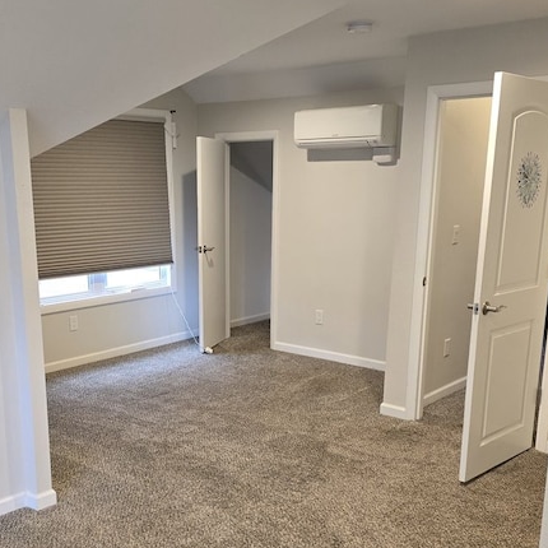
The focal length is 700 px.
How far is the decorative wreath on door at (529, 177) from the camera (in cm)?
345.1
